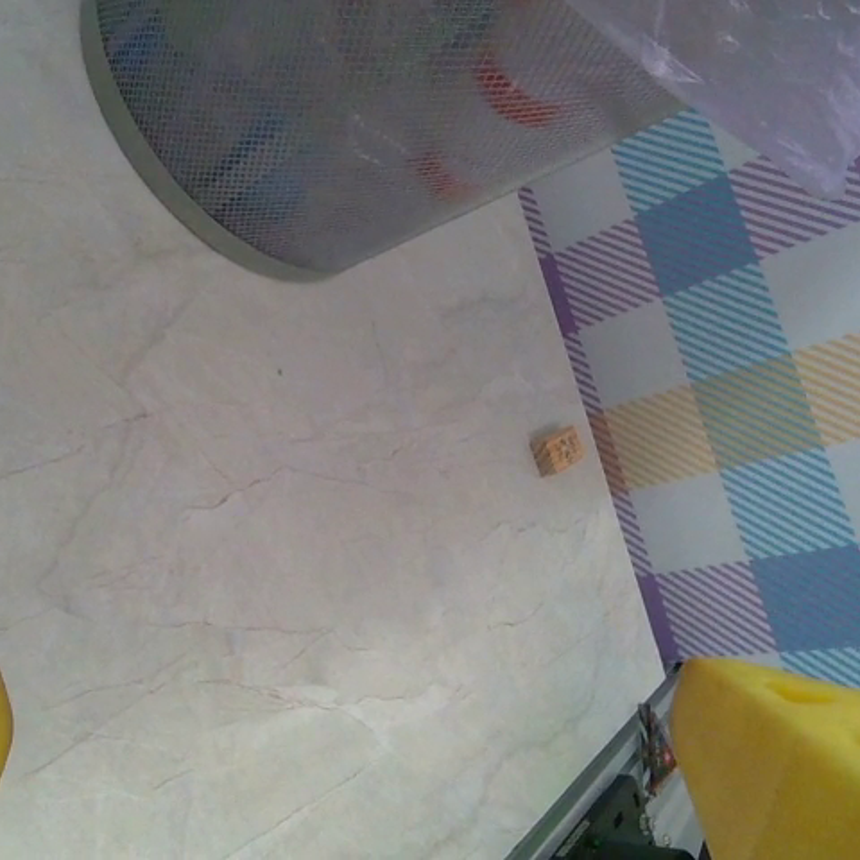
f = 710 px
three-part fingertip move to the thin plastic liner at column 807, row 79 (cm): right by 15, up by 8, forward by 18
